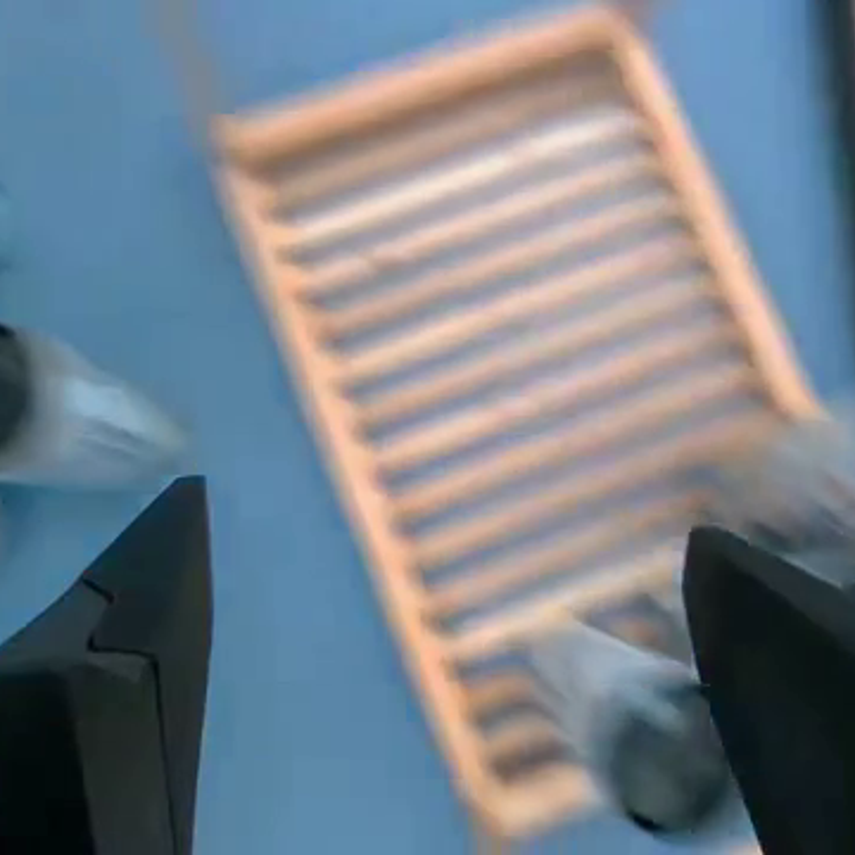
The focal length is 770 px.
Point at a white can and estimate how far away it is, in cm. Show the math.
Location: (22, 416)
Opposite edges: (29, 480), (69, 350)
Apparent size = sqrt((69 - 29)^2 + (480 - 350)^2) = 136 px
Physical size: about 5.0 cm
Depth = focal length * physical size / apparent size = 770 * 5.0 / 136 = 28.3 cm
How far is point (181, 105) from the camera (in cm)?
44.0
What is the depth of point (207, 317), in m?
0.425
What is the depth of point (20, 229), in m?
0.427
